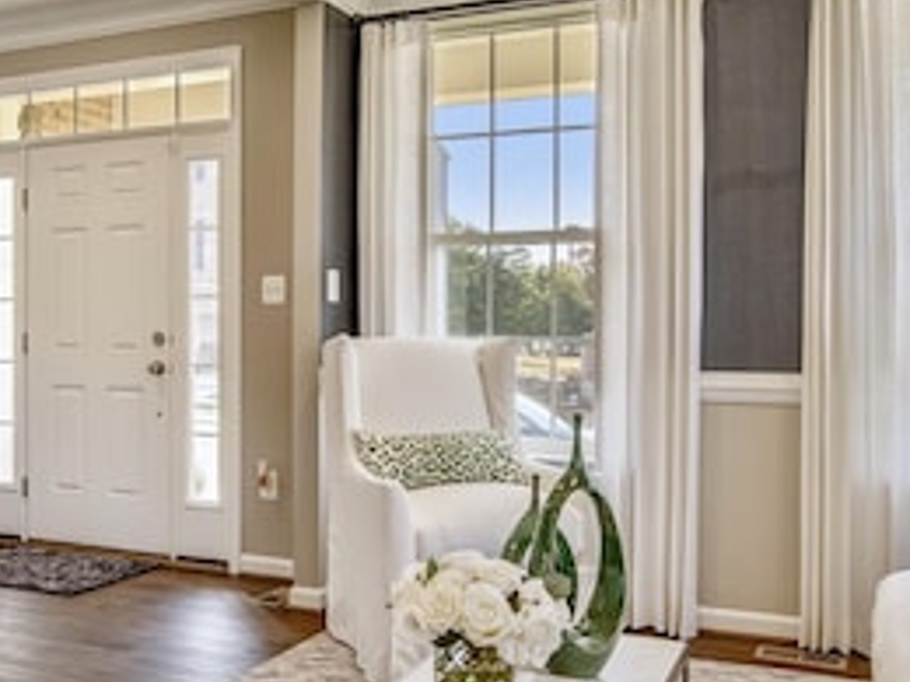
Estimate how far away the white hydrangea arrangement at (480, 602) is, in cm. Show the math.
Opposite edges: (396, 586), (568, 628)
True size ~ 28.9 cm
Apparent size = sqrt((568 - 396)**2 + (628 - 586)**2) = 177 px
Focal length ~ 1100 px
Distance from the camera = focal length * true size / apparent size = 1100 * 28.9 / 177 = 179.6 cm
